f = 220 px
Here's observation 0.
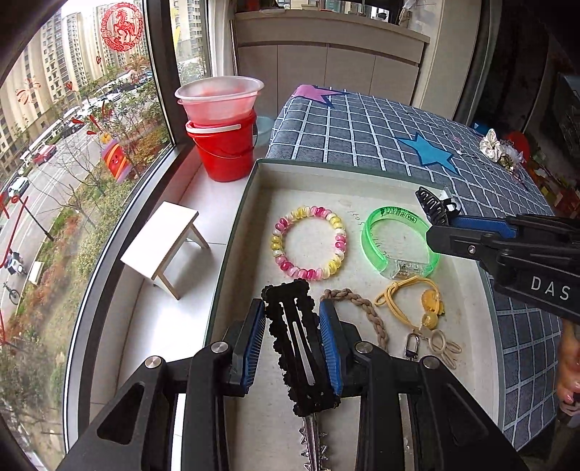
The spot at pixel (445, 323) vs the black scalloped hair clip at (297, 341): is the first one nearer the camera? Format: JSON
{"value": false}

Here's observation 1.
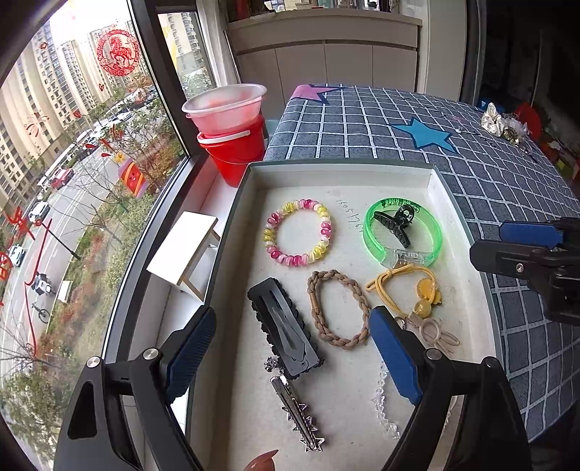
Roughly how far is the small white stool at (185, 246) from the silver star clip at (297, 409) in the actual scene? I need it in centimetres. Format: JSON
{"value_cm": 70.4}

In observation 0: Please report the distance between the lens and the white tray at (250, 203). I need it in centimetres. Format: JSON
{"value_cm": 18.5}

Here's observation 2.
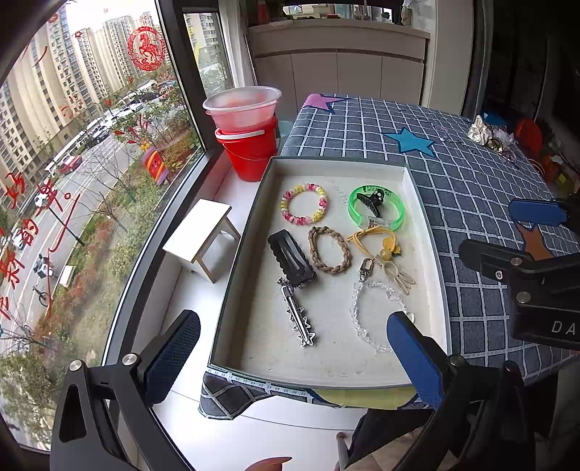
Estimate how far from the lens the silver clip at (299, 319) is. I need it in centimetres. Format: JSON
{"value_cm": 20.5}

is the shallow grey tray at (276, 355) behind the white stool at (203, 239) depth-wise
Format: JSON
{"value": false}

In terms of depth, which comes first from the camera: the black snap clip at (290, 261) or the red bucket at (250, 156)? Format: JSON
{"value": "black snap clip"}

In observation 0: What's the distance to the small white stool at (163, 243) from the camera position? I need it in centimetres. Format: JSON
{"value_cm": 62.7}

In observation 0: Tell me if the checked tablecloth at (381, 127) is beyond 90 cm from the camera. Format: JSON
{"value": false}

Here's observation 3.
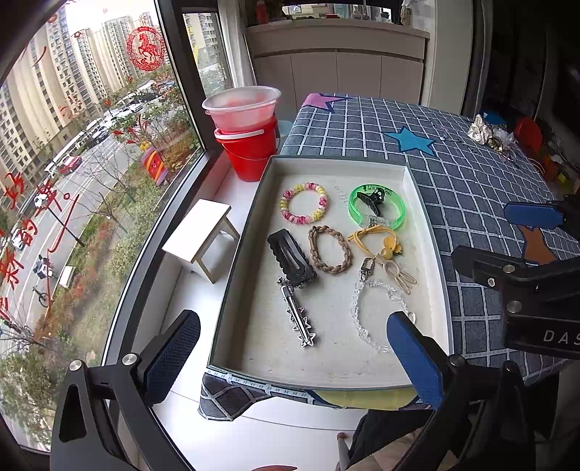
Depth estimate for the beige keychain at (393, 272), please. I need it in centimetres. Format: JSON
{"value_cm": 22.4}

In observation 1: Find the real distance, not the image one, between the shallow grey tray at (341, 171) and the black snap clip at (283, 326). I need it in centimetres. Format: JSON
{"value_cm": 16.7}

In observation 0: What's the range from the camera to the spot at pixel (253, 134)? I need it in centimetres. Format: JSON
{"value_cm": 97.5}

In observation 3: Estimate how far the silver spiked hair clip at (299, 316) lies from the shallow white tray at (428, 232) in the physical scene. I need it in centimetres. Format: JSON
{"value_cm": 17.1}

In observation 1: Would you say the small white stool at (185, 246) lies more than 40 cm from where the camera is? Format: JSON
{"value": true}

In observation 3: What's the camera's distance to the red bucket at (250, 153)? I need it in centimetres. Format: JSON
{"value_cm": 105.2}

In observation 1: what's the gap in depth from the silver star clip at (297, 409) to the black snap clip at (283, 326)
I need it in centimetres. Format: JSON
{"value_cm": 3.1}

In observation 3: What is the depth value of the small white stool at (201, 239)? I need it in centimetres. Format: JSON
{"value_cm": 77.3}

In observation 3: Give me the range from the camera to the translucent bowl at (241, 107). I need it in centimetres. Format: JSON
{"value_cm": 82.6}

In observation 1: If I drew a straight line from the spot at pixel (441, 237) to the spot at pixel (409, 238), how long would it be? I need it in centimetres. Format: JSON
{"value_cm": 3.1}

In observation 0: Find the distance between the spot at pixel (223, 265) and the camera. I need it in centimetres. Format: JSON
{"value_cm": 13.8}

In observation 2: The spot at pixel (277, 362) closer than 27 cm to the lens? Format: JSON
{"value": true}

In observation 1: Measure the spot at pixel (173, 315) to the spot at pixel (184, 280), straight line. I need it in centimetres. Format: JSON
{"value_cm": 23.0}

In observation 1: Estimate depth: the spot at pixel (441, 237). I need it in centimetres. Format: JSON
{"value_cm": 17.2}

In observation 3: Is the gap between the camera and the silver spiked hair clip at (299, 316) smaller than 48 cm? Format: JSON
{"value": true}

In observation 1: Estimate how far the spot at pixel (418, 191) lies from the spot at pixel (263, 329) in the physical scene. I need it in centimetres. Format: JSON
{"value_cm": 21.8}

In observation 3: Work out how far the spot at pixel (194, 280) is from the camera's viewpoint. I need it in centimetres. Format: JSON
{"value_cm": 90.8}

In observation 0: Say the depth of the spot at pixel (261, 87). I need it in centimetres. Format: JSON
{"value_cm": 78.3}

